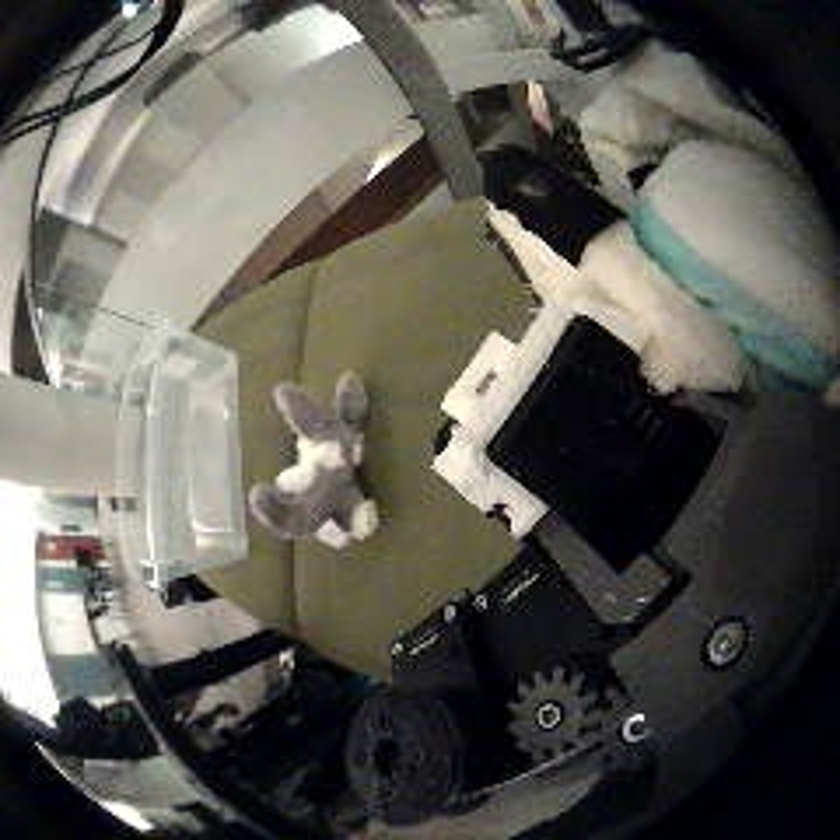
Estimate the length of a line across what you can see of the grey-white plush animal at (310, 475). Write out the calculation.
True span ≈ 15.6 cm
Opposite edges: (303, 394), (316, 537)
Span in pixels = √((316 − 303)² + (537 − 394)²) = 144 px
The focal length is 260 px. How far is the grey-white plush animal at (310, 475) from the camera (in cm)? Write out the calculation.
Distance from the camera = focal length × true span ÷ span in pixels = 260 × 15.6 ÷ 144 = 28.2 cm
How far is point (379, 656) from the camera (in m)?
0.275
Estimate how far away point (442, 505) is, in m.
0.278
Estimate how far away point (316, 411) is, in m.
0.292
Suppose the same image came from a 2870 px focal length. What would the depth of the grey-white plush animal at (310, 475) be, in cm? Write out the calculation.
Distance from the camera = focal length × true span ÷ span in pixels = 2870 × 15.6 ÷ 144 = 310.9 cm
